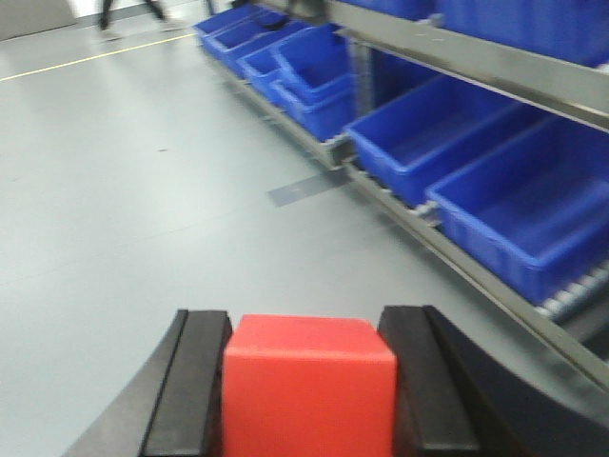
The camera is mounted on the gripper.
**Of the spot at x=172, y=119 and the spot at x=73, y=98, which sits deeper in the scene?**
The spot at x=73, y=98.

**Which is the more distant of the spot at x=182, y=385 and the spot at x=53, y=223?**
The spot at x=53, y=223.

**Please determine how far apart the red block seen at x=309, y=389 and the spot at x=182, y=385 are. (Unit: m)**
0.02 m.

**The red block seen at x=309, y=389 is how far from the camera, in m?**
0.09 m.

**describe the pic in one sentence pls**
A dark gripper holds a red block-like object above a smooth grey surface, with blue plastic bins on metal racks to the right and in the background.

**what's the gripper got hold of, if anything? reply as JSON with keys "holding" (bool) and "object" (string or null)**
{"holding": true, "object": "red block-like object"}

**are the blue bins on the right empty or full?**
they look empty

